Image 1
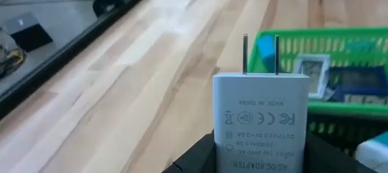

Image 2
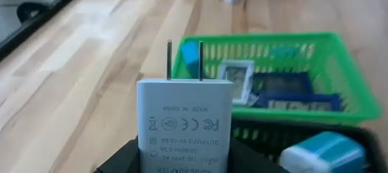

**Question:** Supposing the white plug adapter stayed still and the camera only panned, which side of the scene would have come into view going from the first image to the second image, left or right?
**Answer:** right

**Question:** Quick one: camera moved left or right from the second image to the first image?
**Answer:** left

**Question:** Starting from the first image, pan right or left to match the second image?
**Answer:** right

